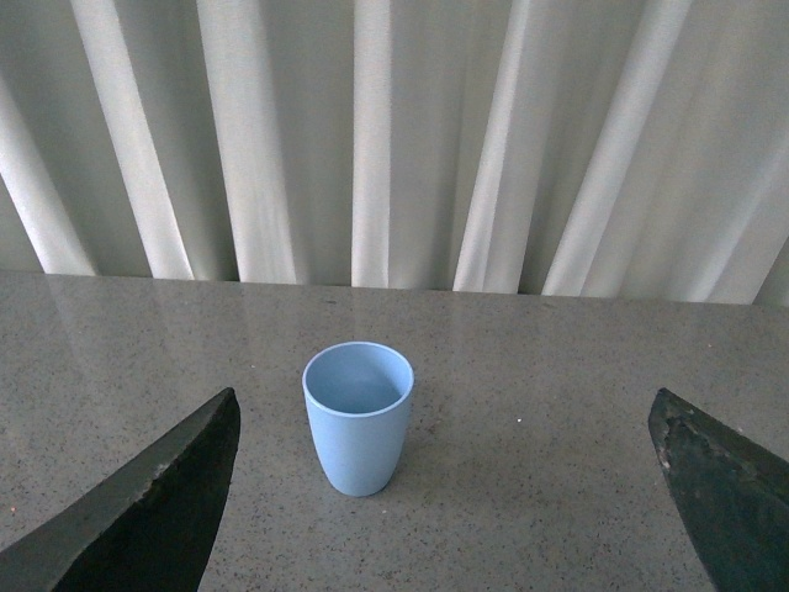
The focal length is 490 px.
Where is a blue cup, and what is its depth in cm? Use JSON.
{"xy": [358, 417], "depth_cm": 30.9}
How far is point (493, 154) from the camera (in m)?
0.531
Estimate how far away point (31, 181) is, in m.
0.581
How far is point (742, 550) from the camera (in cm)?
7.6
